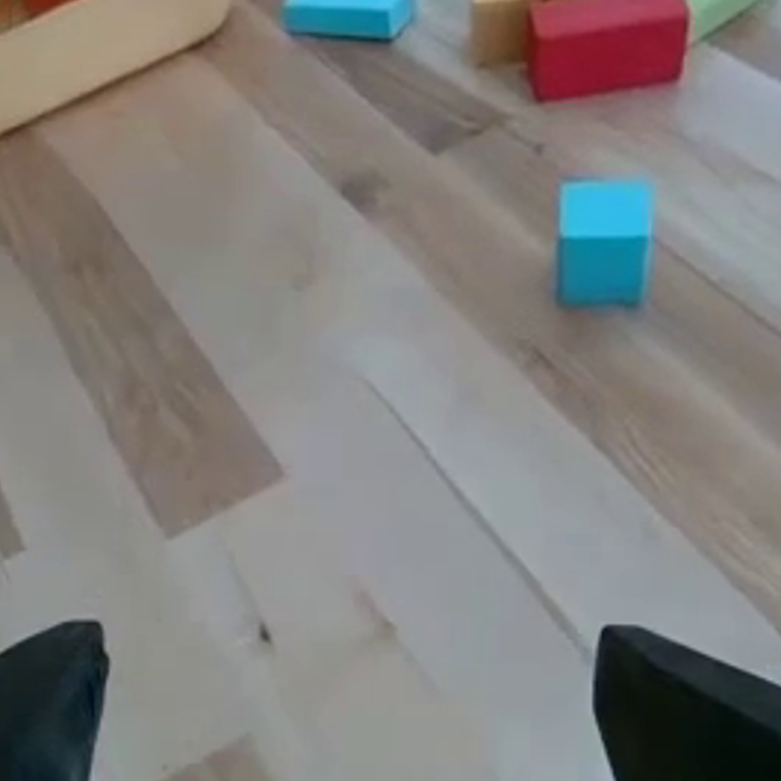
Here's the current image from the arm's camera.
The length of the blue bar block near (605, 210) is about 0.04 m.
For the blue bar block near (605, 210), the width is 0.03 m.
The camera sees the blue bar block near (605, 210) at a depth of 0.33 m.
The red block near (605, 36) lies at a distance from the blue bar block near (605, 210) of about 0.12 m.
